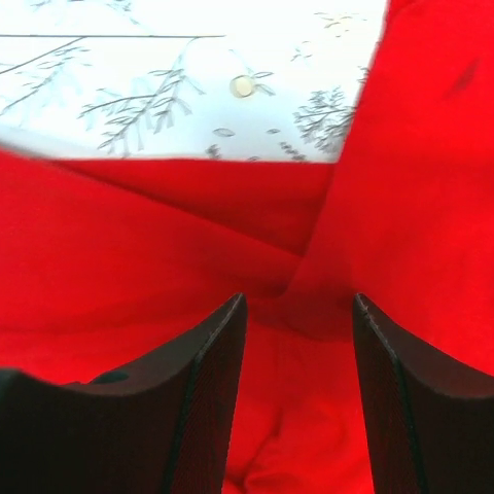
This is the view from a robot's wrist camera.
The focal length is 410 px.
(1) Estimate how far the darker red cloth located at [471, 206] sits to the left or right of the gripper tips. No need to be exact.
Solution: 0.07 m to the right
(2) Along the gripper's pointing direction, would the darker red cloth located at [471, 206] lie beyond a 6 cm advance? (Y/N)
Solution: N
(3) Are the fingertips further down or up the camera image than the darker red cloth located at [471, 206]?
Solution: down
